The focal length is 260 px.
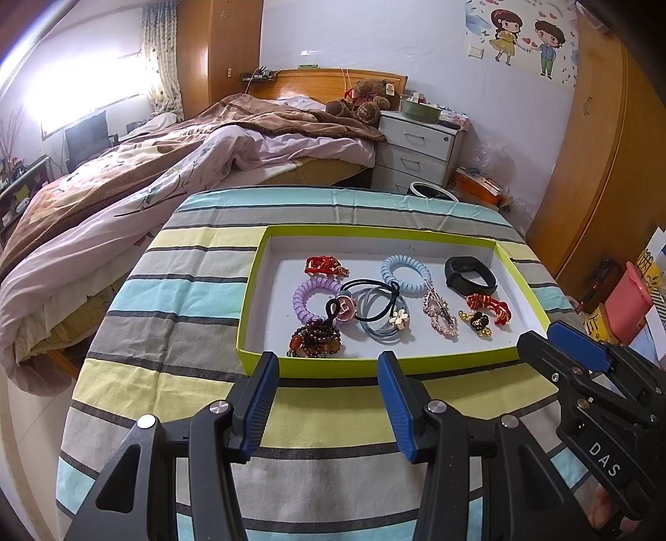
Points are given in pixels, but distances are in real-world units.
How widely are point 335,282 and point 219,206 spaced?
0.24 metres

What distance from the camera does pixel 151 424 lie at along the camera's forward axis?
0.197 feet

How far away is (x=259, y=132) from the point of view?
795 mm

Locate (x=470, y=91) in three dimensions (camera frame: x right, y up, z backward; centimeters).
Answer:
(84.8, 120.9, -101.5)

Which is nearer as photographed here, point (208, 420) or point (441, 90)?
point (208, 420)

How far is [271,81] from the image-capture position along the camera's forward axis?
1.61m

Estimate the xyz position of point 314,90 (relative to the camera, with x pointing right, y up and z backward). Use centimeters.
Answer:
(-12.2, 152.4, -149.9)

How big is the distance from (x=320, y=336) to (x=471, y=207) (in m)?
0.40

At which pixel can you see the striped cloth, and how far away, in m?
[175,333], 0.185 m

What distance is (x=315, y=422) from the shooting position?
15.4 cm

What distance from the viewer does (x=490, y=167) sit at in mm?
1228

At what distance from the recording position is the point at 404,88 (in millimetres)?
1186

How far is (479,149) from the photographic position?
46.35 inches

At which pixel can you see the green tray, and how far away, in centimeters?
(523, 300), 22.5 centimeters

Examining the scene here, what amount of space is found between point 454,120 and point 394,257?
1300mm

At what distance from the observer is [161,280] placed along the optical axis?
22.5cm

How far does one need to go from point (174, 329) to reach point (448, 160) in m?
1.28

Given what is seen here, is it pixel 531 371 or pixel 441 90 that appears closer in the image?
pixel 531 371

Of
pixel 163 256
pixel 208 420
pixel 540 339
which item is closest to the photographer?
pixel 208 420
